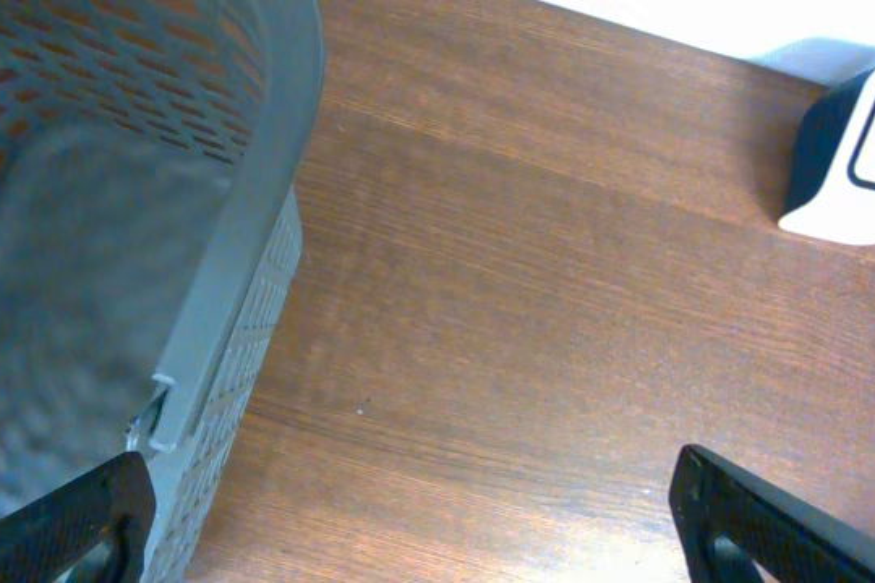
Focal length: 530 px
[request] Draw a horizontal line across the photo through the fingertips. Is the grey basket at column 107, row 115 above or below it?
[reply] Above
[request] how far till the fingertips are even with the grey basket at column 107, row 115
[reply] About 34.3 cm
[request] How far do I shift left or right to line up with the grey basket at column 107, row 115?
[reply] Left by 23.5 cm
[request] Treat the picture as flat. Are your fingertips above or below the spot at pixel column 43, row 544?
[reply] Above
